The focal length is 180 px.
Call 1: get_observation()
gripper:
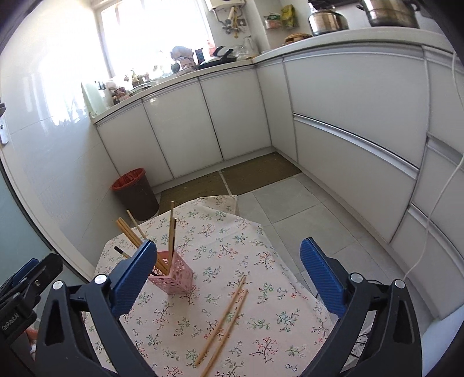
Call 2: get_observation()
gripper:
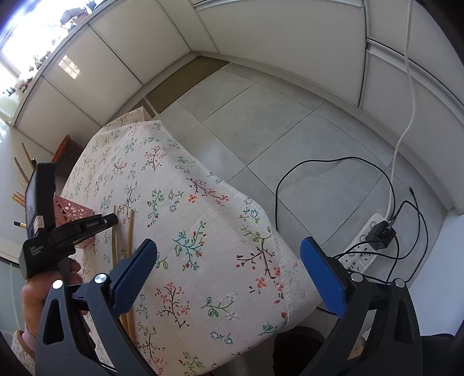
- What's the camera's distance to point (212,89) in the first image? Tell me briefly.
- Its depth is about 1060 millimetres.
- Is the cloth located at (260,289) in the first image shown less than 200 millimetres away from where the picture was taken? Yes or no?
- no
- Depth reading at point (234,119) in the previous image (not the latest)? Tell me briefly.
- Its depth is about 1205 millimetres.
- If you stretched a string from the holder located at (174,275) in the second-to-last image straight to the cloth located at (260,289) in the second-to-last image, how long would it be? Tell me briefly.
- 193 millimetres
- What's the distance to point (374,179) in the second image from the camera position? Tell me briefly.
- I'd say 357 millimetres.
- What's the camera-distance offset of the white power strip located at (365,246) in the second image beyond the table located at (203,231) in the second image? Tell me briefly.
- Around 108 millimetres, I think.
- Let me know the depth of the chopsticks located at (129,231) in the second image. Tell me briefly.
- Looks like 230 millimetres.
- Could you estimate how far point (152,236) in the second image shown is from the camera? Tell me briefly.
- Around 212 millimetres.
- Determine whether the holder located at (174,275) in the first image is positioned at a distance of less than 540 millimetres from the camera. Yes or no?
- yes
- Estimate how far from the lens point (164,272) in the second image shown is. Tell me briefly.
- About 186 millimetres.
